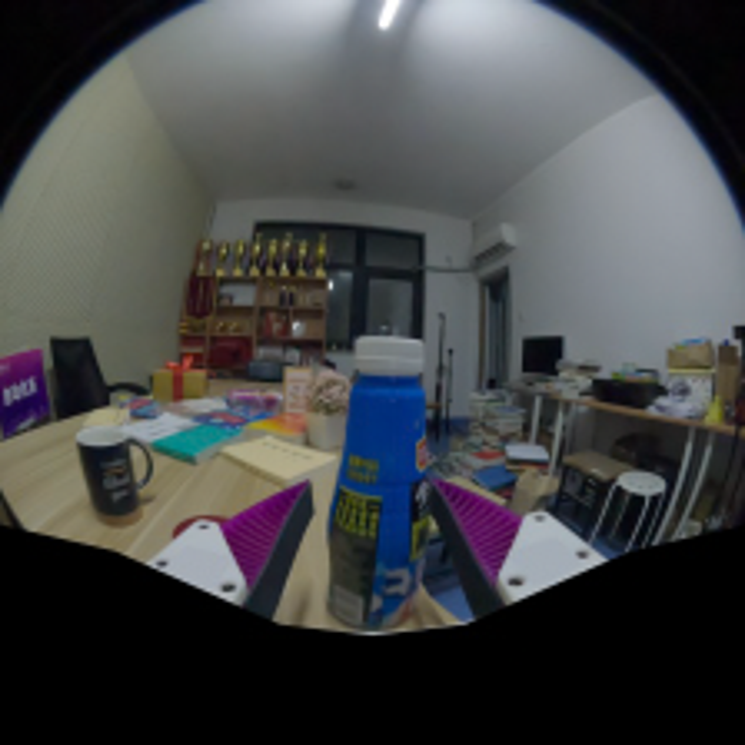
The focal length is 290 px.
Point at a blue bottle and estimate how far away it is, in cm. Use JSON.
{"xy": [377, 517], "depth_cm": 13.0}
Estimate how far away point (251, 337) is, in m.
3.191
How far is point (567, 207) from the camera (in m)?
1.836
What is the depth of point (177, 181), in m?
2.005
